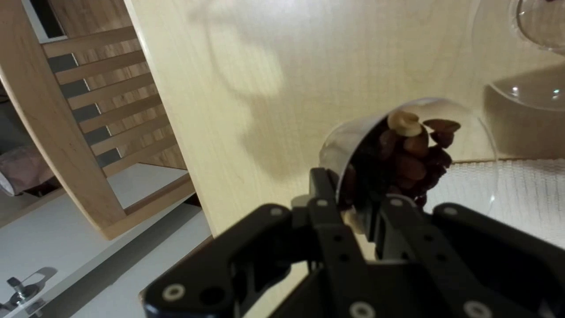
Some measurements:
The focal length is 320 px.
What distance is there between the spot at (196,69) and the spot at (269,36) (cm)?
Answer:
about 12.9 cm
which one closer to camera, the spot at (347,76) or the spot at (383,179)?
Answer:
the spot at (383,179)
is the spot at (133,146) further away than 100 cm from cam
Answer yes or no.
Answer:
no
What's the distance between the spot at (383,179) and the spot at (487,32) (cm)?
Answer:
about 15.0 cm
